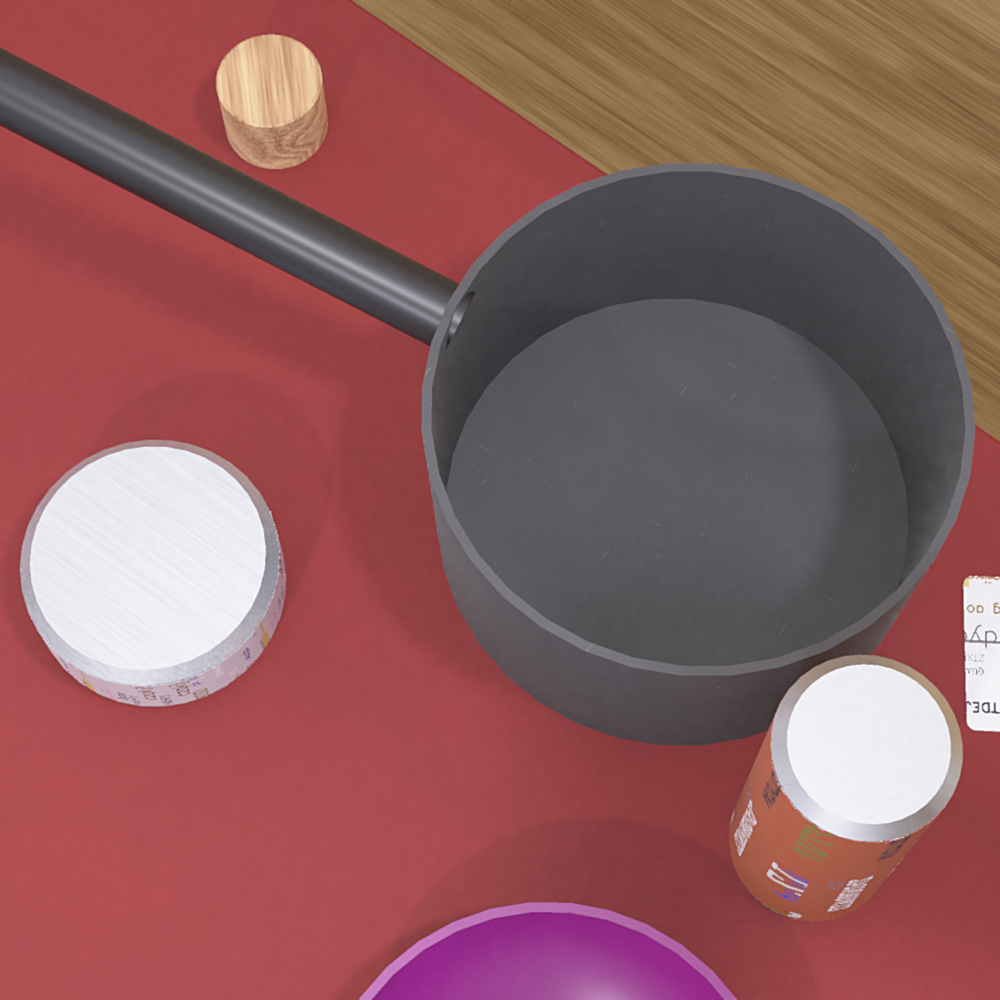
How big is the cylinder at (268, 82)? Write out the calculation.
Actual size ≈ 4.7 cm
Opposite edges: (259, 36), (287, 166)
Apparent size = √((287 - 259)² + (166 - 36)²) = 133 px
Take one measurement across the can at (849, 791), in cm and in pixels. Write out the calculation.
Actual size ≈ 5.2 cm
Opposite edges: (759, 753), (928, 826)
Apparent size = √((928 - 759)² + (826 - 753)²) = 184 px
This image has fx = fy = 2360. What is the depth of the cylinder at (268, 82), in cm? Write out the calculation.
Depth = focal length · actual size / apparent size = 2360 · 4.7 / 133 = 83.4 cm
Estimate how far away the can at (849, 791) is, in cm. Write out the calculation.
Depth = focal length · actual size / apparent size = 2360 · 5.2 / 184 = 66.7 cm
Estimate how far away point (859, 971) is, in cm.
76.1
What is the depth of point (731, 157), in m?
1.190
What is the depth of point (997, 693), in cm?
79.1
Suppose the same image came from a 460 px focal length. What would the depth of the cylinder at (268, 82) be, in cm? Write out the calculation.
Depth = focal length · actual size / apparent size = 460 · 4.7 / 133 = 16.3 cm
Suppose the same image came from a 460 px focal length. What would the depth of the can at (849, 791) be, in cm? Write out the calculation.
Depth = focal length · actual size / apparent size = 460 · 5.2 / 184 = 13.0 cm
